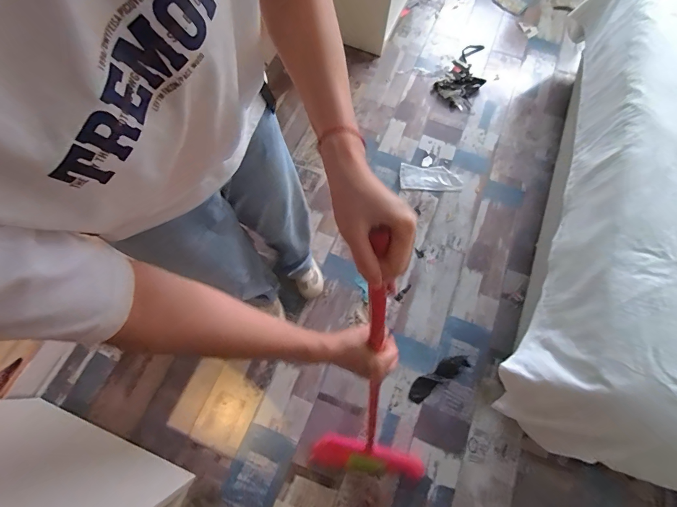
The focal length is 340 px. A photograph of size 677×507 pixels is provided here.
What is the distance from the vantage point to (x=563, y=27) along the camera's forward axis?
5.673 ft

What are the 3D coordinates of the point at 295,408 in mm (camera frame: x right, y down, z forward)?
(-141, 513, 1113)

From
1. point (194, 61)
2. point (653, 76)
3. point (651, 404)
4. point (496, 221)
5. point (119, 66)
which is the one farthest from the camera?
point (496, 221)

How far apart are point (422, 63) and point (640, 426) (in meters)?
1.683

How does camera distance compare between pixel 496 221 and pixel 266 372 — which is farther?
pixel 496 221

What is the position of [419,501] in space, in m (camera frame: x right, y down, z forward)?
(0.242, 0.740, 1.003)

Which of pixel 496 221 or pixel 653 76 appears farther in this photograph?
pixel 496 221

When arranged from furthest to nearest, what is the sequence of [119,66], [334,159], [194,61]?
[334,159] > [194,61] > [119,66]

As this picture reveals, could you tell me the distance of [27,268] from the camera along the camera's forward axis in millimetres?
209

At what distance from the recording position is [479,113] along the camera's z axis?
1560 millimetres

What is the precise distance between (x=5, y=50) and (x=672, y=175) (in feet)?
3.878

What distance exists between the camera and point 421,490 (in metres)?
1.011

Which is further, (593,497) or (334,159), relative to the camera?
(593,497)

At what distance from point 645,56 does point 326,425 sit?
149.8 centimetres

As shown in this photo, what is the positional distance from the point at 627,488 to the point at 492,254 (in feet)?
2.679

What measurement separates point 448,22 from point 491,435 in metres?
1.993

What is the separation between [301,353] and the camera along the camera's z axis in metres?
0.423

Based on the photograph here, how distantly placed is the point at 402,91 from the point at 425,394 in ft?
4.560

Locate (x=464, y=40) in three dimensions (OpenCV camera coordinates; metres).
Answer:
(0.658, -1.116, 1.756)

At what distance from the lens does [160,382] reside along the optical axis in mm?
1131

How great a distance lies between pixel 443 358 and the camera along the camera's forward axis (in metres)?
1.177

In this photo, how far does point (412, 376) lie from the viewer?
115.5 centimetres

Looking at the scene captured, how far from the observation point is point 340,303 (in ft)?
4.097
